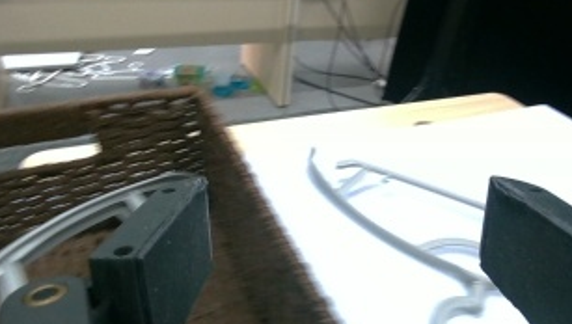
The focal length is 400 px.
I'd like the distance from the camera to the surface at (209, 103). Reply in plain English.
That's 0.33 m.

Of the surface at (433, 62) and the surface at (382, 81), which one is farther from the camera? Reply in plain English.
The surface at (382, 81) is the farther one.

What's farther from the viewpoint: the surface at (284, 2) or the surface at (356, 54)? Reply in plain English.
The surface at (356, 54), by depth.

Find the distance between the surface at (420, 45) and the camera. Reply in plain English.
It's about 1.56 m away.

